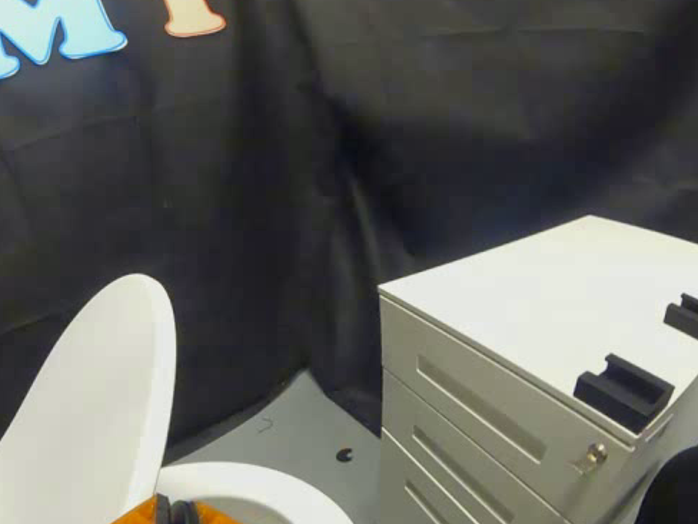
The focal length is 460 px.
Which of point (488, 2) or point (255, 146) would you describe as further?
point (255, 146)

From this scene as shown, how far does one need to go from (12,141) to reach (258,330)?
864mm

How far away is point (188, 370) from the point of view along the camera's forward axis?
1.136 m

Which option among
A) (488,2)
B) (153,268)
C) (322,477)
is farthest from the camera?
(322,477)

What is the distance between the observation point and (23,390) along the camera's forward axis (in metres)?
0.805

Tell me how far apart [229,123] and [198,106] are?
9.6 centimetres

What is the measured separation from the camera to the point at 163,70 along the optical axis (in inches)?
35.86

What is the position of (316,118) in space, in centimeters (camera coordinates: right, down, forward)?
(-6.1, -42.2, 114.0)

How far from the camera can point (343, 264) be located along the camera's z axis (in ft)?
4.241

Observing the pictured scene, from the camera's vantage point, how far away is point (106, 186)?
87.0cm

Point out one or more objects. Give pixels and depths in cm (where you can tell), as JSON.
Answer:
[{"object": "white drawer cabinet", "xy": [547, 388], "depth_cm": 37.3}, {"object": "lid", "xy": [82, 445]}, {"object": "grey floor", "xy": [305, 424], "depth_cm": 142.2}, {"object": "seat", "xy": [309, 523], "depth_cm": 40.4}]

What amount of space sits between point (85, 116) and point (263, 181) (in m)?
0.494

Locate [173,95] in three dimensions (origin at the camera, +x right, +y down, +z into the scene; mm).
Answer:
(-369, -448, 940)

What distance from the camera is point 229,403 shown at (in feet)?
4.195

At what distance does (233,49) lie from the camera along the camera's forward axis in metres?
1.031

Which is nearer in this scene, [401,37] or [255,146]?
[401,37]

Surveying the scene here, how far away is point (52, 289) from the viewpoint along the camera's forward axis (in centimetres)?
82.2

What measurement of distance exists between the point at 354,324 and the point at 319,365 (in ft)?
0.757
